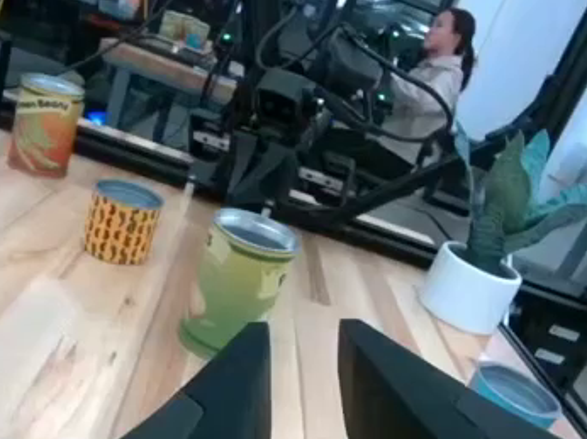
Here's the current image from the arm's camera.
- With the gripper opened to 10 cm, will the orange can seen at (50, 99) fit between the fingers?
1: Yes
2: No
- 1
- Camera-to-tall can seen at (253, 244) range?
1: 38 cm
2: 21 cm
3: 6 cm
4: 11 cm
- 1
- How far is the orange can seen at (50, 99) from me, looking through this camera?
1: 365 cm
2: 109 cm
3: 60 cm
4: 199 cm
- 3
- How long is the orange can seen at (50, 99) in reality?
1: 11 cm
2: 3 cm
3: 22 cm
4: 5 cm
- 1
